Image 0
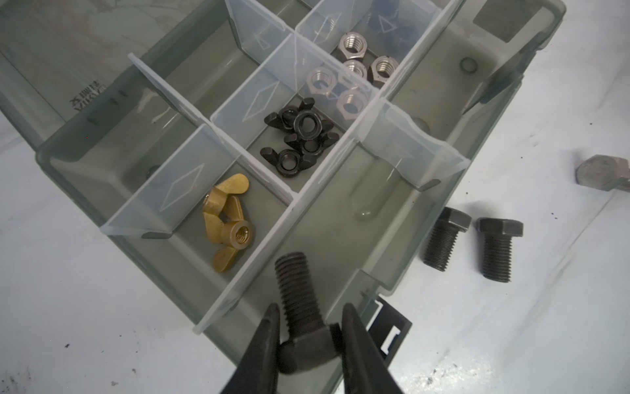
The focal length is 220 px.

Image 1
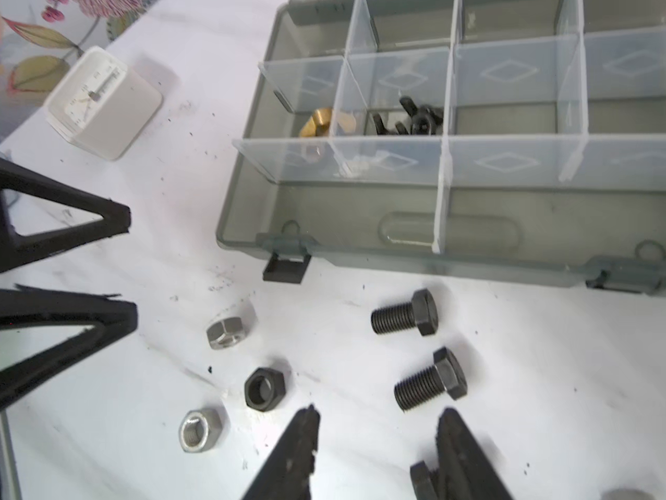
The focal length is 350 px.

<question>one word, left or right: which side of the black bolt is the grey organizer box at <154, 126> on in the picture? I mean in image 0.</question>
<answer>left</answer>
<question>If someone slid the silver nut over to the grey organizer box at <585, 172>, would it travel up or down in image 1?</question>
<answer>up</answer>
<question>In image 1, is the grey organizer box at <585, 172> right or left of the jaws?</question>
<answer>right</answer>
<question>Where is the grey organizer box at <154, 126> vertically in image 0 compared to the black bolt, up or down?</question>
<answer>up</answer>
